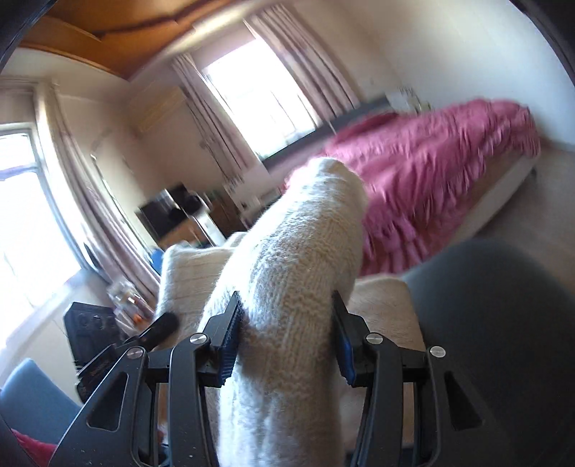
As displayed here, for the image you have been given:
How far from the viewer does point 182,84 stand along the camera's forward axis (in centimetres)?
198.9

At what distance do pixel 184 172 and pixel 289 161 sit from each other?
127.0 centimetres

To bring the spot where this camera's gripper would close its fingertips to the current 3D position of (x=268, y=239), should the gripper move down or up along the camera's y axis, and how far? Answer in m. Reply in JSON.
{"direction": "up", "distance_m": 0.037}

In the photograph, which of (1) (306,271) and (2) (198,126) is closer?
(1) (306,271)

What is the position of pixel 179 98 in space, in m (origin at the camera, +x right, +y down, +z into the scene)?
(-1.259, -1.713, 2.053)

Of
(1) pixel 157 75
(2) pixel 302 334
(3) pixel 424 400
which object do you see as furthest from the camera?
(1) pixel 157 75

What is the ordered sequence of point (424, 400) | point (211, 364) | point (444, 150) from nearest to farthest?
point (424, 400), point (211, 364), point (444, 150)

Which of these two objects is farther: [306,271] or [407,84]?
[407,84]

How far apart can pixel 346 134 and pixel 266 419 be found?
2.31 meters

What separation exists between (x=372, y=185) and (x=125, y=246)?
47.64 inches

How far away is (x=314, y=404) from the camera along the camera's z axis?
79mm

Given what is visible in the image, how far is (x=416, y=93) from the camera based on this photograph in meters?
2.16

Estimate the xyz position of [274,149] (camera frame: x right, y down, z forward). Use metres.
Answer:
(-0.109, -1.074, 2.496)

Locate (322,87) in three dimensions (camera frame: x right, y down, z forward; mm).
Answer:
(493, -1901, 2252)

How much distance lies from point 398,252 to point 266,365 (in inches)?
30.92

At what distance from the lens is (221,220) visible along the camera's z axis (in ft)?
7.40

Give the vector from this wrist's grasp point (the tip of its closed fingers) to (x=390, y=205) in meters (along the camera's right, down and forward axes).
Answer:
(0.367, -0.155, 0.562)

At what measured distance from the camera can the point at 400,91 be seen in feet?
7.44

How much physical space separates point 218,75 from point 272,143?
1150 mm

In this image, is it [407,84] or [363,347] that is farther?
[407,84]

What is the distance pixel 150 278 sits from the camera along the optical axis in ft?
3.39

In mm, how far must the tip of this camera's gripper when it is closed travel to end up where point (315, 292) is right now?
33

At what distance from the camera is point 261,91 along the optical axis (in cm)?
222.3

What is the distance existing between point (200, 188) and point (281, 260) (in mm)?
2670

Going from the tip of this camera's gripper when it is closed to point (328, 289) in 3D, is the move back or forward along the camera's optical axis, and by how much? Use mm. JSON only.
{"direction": "back", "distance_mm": 23}

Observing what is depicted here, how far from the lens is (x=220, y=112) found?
218.3 cm

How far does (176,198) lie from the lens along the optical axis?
1.89m
